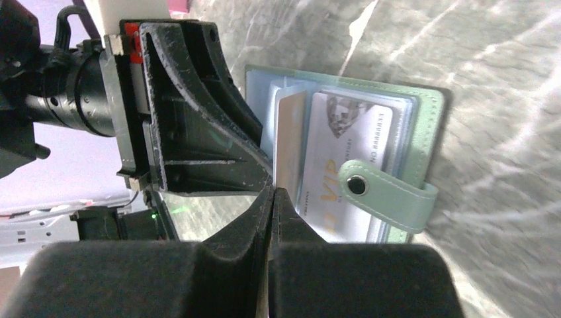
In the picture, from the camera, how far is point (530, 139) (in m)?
0.10

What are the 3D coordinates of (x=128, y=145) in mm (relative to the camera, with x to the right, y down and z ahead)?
(-91, -7, 165)

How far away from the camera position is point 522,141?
10.4 centimetres

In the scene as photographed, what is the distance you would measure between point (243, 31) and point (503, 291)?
0.801 ft

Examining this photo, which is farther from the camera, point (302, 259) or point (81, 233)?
point (81, 233)

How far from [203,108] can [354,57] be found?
0.287 feet

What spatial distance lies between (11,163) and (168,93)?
142mm

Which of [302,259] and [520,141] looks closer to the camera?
[302,259]

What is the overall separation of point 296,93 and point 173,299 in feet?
0.47

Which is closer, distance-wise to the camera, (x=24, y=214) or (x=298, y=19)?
(x=298, y=19)

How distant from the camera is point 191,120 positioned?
0.553ft

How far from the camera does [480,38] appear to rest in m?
0.11

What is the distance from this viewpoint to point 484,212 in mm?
117

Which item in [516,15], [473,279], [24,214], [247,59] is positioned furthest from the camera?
[24,214]

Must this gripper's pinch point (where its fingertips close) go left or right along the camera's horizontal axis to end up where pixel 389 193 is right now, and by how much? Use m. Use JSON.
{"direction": "right", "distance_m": 0.054}

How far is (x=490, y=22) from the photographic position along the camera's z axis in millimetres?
108

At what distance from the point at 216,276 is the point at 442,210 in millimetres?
121

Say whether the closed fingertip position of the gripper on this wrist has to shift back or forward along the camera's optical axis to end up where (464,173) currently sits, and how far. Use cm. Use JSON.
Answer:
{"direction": "back", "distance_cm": 2.8}

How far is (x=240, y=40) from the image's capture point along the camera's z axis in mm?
253

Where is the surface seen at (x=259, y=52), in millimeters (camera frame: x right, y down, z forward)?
(-21, -85, 231)

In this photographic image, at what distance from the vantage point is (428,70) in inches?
5.04

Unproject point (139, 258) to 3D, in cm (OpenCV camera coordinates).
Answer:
(-1.6, 1.1, 3.2)

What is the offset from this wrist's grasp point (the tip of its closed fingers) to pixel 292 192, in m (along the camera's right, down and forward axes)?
(0.010, 0.003, 0.027)

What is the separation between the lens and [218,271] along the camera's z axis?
42 millimetres

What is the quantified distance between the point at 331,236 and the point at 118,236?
17.64 inches

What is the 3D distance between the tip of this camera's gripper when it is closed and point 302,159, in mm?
37

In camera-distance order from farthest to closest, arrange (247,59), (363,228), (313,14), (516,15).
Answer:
(247,59), (313,14), (363,228), (516,15)
